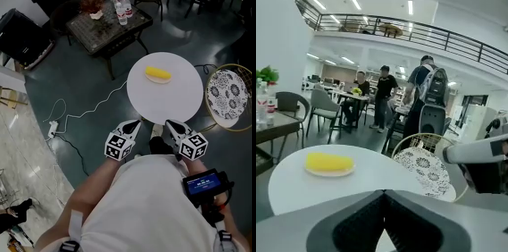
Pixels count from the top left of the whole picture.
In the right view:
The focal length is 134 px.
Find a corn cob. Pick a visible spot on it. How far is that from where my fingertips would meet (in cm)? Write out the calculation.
Where the fingertips would meet: at (389, 186), depth ~ 11.0 cm
Corn cob: at (330, 163), depth ~ 41.9 cm
Forward = object depth - fingertip depth = 41.9 - 11.0 = 30.9 cm
Right of the fingertips ~ -17.2 cm
Down from the fingertips ~ 7.3 cm
Straight-line distance = sqrt(forward**2 + right**2 + down**2) = sqrt(30.9**2 + (-17.2)**2 + 7.3**2) = 36.1 cm
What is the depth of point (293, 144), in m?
1.689
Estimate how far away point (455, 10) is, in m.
3.691
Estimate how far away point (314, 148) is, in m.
0.540
